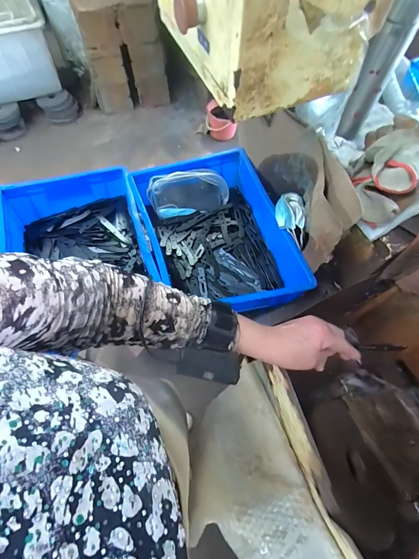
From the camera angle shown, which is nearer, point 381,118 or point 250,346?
point 250,346

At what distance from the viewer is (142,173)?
728 mm

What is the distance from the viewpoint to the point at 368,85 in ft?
1.638

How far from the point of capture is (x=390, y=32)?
433 mm

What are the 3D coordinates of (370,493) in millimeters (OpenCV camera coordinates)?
(288, 381, 522)

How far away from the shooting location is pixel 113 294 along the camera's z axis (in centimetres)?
29.5

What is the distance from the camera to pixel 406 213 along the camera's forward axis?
0.482 meters

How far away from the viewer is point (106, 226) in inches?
29.22

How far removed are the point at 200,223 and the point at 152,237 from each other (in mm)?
142

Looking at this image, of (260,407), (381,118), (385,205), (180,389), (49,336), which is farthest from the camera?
(180,389)

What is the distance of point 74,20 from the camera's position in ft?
5.503

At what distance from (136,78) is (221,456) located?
7.305 feet

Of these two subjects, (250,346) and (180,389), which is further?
(180,389)

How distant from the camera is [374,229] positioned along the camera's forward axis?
1.605 feet

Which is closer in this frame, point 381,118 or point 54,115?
point 381,118

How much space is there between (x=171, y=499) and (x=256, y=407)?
354 mm

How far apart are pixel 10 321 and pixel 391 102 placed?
2.661 feet

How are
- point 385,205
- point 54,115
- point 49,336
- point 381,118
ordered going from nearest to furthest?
point 49,336, point 385,205, point 381,118, point 54,115

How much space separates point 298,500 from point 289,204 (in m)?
0.537

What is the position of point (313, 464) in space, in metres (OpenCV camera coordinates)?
(0.140, 0.248, 0.393)

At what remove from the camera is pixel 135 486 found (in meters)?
0.180

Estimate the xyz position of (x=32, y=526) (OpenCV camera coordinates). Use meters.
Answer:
(-0.086, 0.119, 0.141)

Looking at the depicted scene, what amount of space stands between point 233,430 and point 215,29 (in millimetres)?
627
